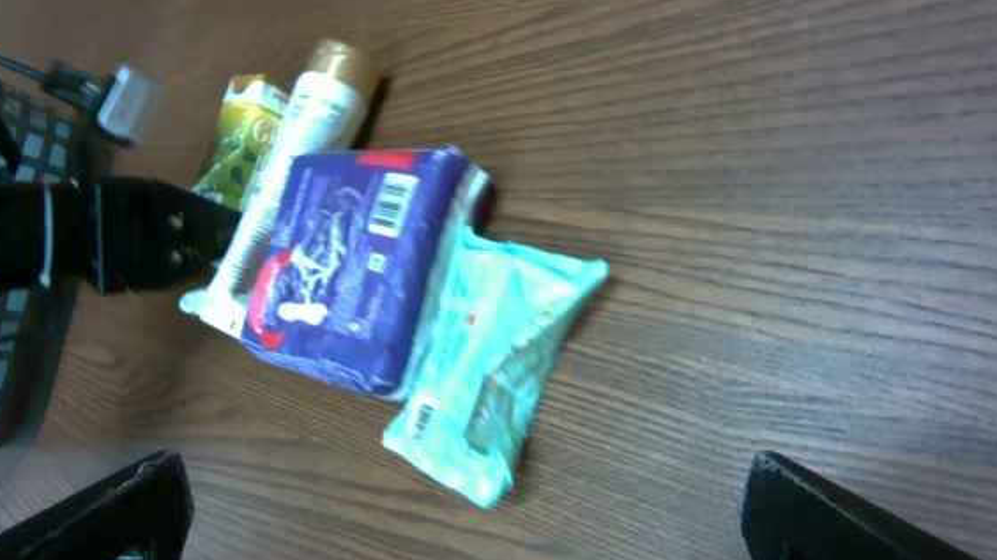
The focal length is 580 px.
Would a 83 mm advance of the TCP along its approach vector fall short of the teal packet at column 517, row 290? Yes or no?
Answer:
Yes
Is the purple packet at column 375, row 205 positioned to the left or right of the gripper in this frame?
Answer:
Left
From the camera, how far is the purple packet at column 375, row 205?
Answer:
Roughly 291 mm
Operator question: is the teal packet at column 517, row 290 on the right of the gripper? Yes or no?
Answer:
Yes
